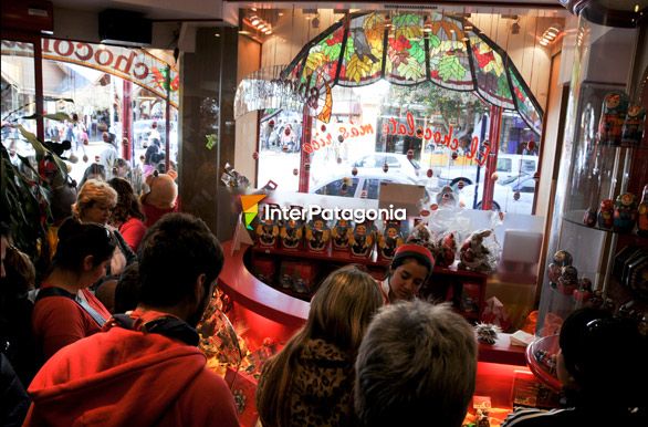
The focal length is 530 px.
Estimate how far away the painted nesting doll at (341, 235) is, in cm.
510.2
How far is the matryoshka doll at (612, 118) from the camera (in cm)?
210.5
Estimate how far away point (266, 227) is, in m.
5.148
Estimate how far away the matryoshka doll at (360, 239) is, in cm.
500.8
